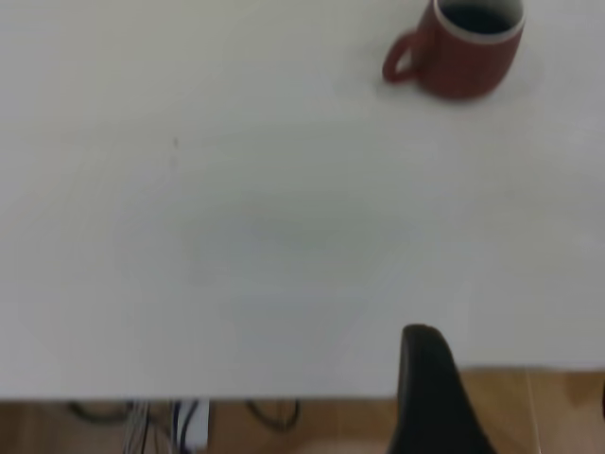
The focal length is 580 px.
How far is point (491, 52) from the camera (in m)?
0.482
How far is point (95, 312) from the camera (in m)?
0.469
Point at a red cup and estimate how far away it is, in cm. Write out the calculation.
Location: (463, 47)
Endpoints: (390, 50), (517, 50)
Apparent span = 517 - 390 = 127 px
Actual span: about 10.7 cm
Depth = focal length * actual span / apparent span = 580 * 10.7 / 127 = 48.9 cm
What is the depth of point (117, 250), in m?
0.489
